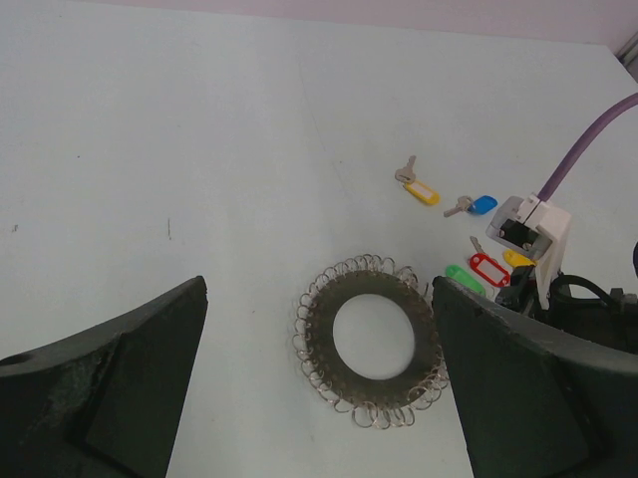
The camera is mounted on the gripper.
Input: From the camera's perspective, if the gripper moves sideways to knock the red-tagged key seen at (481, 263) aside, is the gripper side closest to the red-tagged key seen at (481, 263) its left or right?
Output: right
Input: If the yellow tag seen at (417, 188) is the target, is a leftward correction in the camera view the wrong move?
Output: yes
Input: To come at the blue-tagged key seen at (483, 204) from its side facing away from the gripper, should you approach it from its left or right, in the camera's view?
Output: right
